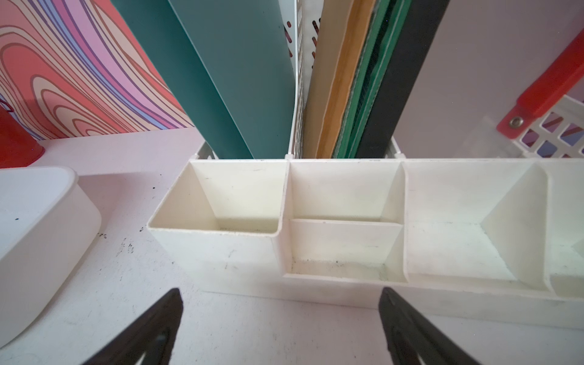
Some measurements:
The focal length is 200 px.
### which is deeper the point at 74,263 or the point at 509,143
(A) the point at 509,143 (B) the point at 74,263
(B) the point at 74,263

### which is deeper the point at 43,299 or the point at 159,49
(A) the point at 43,299 (B) the point at 159,49
(A) the point at 43,299

### which is deeper the point at 70,306 or the point at 392,349
(A) the point at 70,306 (B) the point at 392,349
(A) the point at 70,306

### What's the distance to the point at 212,131 from the camera position?
(A) 14.1 inches (B) 6.7 inches (C) 3.2 inches
(B) 6.7 inches

### How far does the point at 159,49 sit from the point at 392,349?
(A) 7.6 inches (B) 2.4 inches (C) 13.6 inches (D) 4.2 inches
(A) 7.6 inches

